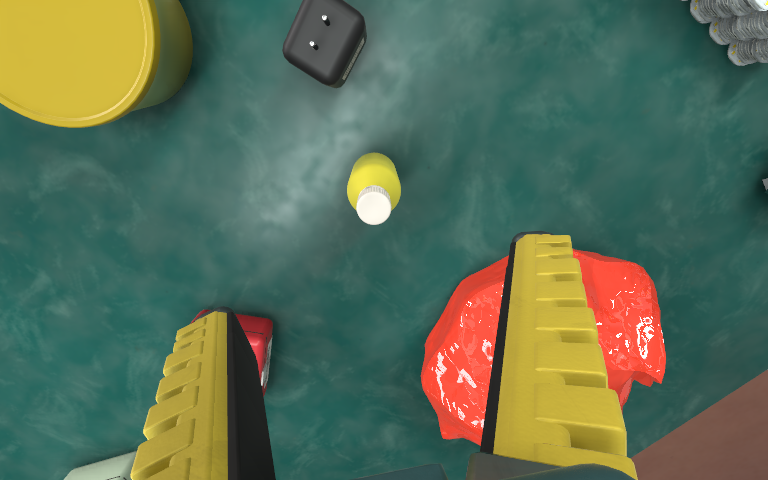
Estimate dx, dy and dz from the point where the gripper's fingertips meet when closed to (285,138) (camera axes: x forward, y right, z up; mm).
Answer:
(227, -99, 130)

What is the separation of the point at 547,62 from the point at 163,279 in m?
0.485

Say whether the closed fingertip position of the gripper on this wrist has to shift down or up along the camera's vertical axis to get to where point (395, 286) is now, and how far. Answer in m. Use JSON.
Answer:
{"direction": "down", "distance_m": 0.033}

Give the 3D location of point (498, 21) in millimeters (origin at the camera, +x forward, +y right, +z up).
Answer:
(332, 108, 206)

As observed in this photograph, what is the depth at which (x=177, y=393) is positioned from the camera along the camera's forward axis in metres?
0.095

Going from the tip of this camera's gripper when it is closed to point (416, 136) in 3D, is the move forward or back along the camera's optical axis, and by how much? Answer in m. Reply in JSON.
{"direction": "forward", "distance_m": 0.230}

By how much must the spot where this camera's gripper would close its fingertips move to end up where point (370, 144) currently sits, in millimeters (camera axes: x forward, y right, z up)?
(231, -11, 125)

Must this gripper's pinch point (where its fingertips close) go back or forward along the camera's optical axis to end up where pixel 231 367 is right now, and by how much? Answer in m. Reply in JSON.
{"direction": "back", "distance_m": 0.038}

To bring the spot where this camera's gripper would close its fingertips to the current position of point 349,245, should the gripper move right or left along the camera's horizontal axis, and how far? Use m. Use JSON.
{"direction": "left", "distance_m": 0.037}

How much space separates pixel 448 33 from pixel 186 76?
254 mm

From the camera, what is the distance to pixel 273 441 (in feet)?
1.714

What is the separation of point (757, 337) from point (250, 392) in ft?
2.176

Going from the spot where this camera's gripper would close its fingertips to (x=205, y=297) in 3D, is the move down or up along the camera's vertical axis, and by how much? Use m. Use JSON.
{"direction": "down", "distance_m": 0.046}

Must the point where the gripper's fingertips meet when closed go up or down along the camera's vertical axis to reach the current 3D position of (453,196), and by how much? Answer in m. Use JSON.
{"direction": "up", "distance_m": 0.073}

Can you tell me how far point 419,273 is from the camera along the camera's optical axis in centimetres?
42.7

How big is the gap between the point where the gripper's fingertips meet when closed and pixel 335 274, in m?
0.292

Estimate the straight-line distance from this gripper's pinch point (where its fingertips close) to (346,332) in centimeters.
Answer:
33.4

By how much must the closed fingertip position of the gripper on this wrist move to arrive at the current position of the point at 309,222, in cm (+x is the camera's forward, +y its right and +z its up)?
(26.1, -8.2, 4.4)

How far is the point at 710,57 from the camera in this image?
13.68 inches

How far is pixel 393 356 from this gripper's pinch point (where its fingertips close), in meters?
0.358
